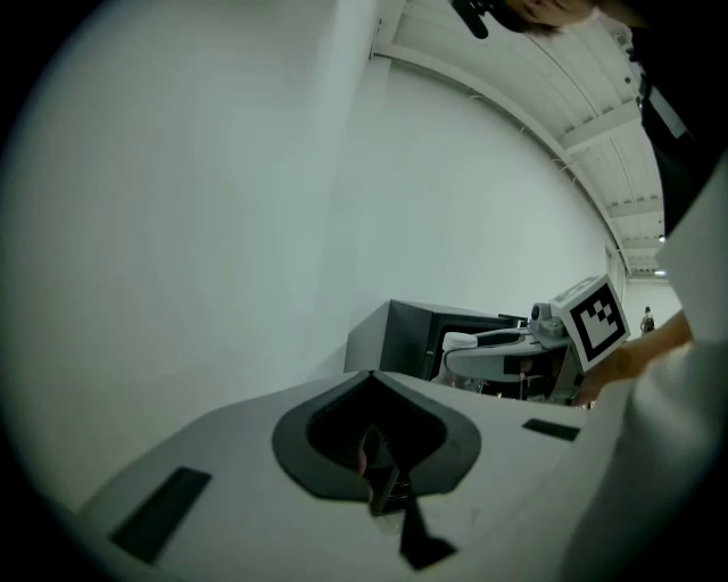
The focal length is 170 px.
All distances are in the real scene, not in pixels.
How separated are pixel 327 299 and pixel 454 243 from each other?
2.212 ft

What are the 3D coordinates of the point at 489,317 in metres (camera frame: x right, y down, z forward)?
(0.375, 0.091, 0.462)

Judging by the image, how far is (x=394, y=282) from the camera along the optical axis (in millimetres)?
762

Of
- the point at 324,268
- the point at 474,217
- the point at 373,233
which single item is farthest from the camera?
the point at 474,217

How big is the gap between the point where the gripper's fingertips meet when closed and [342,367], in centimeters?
63.5

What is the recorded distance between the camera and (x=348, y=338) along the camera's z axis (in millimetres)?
739

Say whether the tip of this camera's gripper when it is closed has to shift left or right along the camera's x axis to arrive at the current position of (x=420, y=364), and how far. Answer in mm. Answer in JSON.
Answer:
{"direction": "right", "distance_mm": 134}

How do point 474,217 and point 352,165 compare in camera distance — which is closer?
point 352,165

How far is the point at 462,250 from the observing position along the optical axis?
0.82 metres

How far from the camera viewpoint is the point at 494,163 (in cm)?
85.1

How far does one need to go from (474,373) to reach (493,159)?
1403 millimetres

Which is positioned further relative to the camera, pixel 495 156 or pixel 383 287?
pixel 495 156

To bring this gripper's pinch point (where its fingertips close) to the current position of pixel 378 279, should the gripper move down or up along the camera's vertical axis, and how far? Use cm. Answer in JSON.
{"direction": "up", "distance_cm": 9.4}

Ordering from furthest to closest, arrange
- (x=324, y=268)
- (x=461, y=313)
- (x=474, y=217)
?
(x=474, y=217), (x=324, y=268), (x=461, y=313)

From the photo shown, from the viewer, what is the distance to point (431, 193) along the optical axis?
775mm

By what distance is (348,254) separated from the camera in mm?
660

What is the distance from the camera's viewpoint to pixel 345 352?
670 millimetres

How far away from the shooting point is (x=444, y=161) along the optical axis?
0.78 meters

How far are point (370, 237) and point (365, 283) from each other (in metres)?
0.20

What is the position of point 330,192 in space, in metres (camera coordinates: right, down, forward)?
(-0.149, -0.382, 0.627)

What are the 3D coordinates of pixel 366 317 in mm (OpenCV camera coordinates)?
(-4, 130, 749)

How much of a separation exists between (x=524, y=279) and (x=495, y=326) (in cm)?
81.2

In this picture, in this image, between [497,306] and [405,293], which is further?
[497,306]

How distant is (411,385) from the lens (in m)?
0.09

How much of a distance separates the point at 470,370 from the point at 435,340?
0.29 meters

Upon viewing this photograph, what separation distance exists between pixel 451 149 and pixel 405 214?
566mm

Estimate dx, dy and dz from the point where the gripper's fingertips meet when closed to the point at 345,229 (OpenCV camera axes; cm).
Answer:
(-9.6, -28.7, 54.4)
